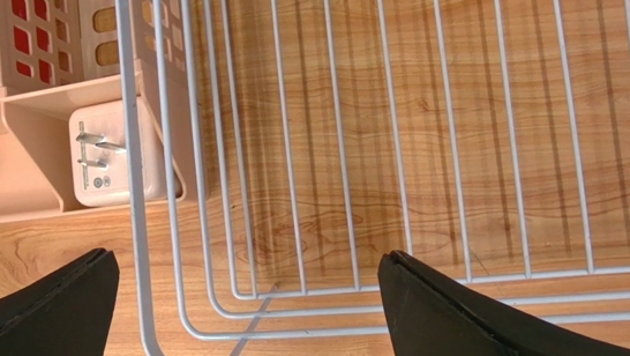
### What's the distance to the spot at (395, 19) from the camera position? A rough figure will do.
about 31 centimetres

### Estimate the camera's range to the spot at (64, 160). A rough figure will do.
about 29 centimetres

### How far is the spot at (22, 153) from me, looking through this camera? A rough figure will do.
about 31 centimetres

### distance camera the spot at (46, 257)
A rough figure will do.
about 33 centimetres

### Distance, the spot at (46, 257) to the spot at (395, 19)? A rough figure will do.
about 28 centimetres

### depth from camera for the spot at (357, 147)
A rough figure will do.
about 31 centimetres

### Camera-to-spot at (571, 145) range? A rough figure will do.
about 30 centimetres

